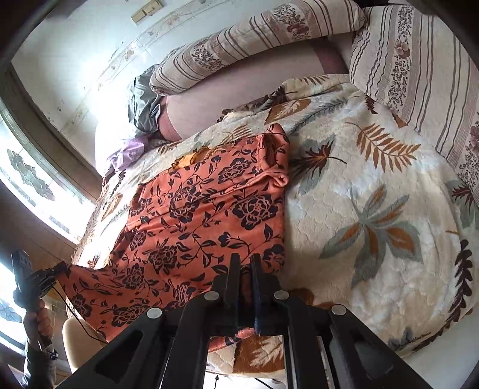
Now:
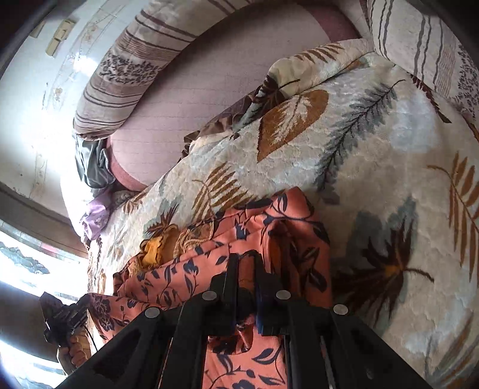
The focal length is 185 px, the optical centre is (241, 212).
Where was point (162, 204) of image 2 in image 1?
[196, 144]
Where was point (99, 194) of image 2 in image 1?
[140, 136]
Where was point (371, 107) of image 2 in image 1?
[330, 107]
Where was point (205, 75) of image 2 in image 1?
[246, 78]
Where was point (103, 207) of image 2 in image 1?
[142, 144]
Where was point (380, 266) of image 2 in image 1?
[314, 156]
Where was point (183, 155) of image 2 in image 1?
[217, 121]
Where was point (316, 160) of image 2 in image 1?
[293, 124]
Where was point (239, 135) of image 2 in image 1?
[257, 114]
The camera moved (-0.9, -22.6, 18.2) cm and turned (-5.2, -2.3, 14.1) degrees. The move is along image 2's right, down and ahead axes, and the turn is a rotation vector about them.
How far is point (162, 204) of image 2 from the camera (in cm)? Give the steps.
In image 1: (196, 144)
Lens distortion: too large to triangulate
Estimated depth ≈ 39.9 cm
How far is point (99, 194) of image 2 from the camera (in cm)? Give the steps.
In image 1: (140, 136)
Lens distortion: too large to triangulate
Estimated depth ≈ 50.0 cm
